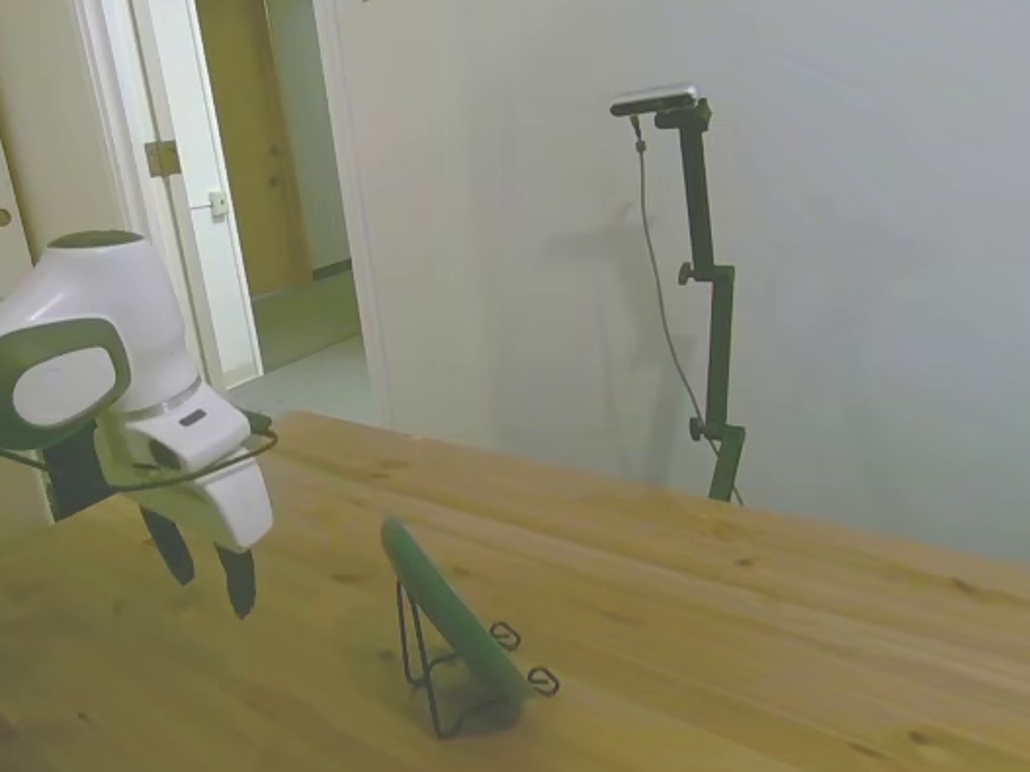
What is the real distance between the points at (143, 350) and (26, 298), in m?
0.088
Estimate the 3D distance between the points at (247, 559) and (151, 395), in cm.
17.5
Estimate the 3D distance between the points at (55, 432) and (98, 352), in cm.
6.1
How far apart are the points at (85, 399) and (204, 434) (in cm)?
9.2
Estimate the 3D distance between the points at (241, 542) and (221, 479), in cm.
5.5
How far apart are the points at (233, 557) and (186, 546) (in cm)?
10.5
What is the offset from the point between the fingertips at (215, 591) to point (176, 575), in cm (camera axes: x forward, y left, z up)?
1.5, 4.1, 1.0
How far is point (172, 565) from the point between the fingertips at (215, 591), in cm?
4.9
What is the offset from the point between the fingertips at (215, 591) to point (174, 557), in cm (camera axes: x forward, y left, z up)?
0.9, 4.1, 2.8
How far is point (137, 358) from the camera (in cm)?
57.3
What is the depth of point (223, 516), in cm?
58.7
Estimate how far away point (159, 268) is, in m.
0.581
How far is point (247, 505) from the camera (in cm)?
59.7
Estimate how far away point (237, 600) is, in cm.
66.7
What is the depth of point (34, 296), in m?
0.529
